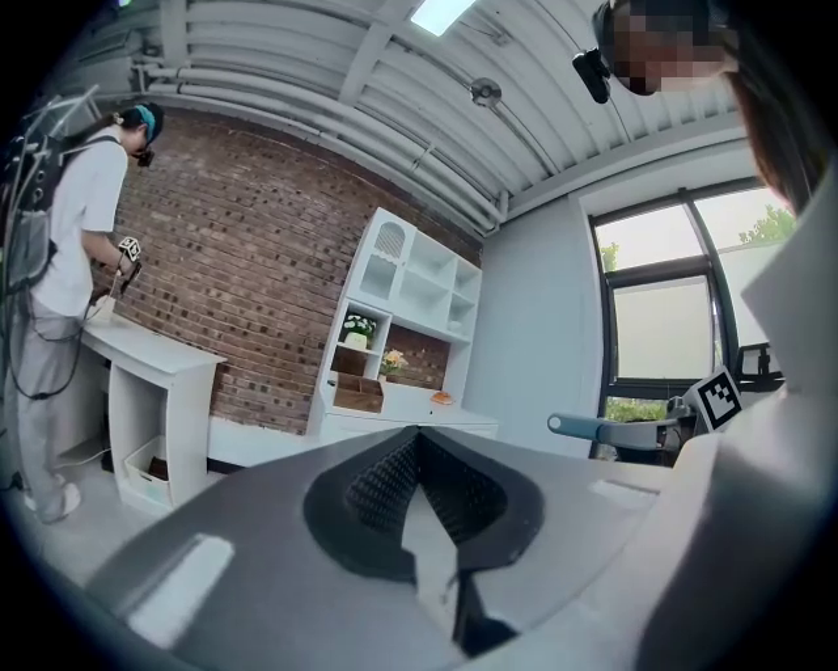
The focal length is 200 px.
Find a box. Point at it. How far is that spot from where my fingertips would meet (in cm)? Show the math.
Where the fingertips would meet: pixel (431, 422), depth ≈ 11.0 cm
Box: pixel (350, 395), depth ≈ 71.9 cm
Ahead = object depth − fingertip depth = 71.9 − 11.0 = 60.9 cm
Right of the fingertips ≈ -26.9 cm
Down from the fingertips ≈ 19.0 cm
Distance = √(ahead² + right² + down²) = √(60.9² + (-26.9)² + 19.0²) = 69.2 cm
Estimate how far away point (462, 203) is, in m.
1.644
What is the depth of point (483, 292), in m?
2.044
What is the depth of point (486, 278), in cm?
206.6
